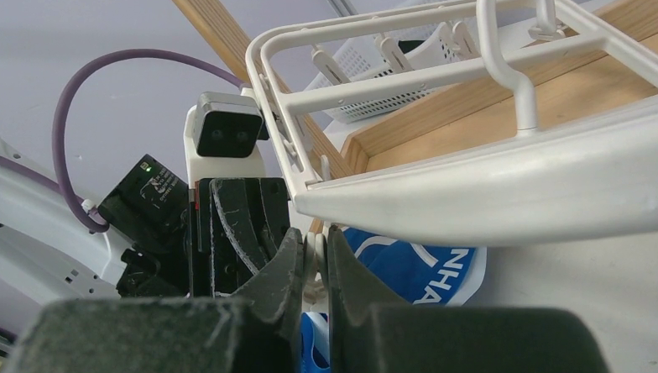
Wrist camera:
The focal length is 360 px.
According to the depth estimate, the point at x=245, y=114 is 25 centimeters from the camera.
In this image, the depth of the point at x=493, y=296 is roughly 29 centimeters.
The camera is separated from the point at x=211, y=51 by 74 centimeters.
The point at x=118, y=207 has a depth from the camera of 28 centimeters.
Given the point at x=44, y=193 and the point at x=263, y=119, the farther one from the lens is the point at x=44, y=193.
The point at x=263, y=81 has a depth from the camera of 25 centimeters.
